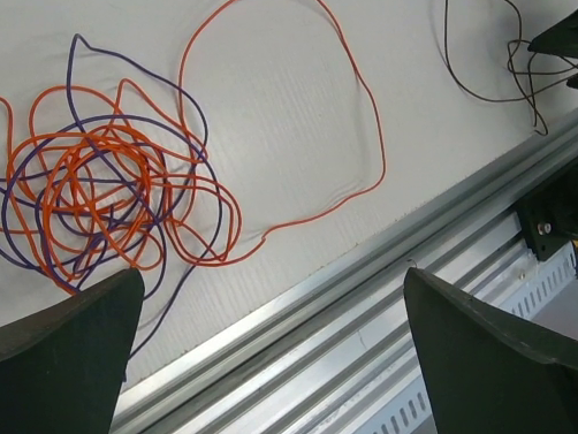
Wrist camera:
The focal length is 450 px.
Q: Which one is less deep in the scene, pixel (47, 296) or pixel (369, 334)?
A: pixel (47, 296)
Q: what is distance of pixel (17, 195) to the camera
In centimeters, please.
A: 23.6
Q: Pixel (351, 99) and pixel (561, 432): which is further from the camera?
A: pixel (351, 99)
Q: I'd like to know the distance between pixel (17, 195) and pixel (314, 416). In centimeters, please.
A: 25.0
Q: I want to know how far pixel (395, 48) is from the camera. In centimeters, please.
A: 37.4
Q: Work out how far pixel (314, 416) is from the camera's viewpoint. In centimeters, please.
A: 33.3
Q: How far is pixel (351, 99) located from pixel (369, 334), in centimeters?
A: 18.5
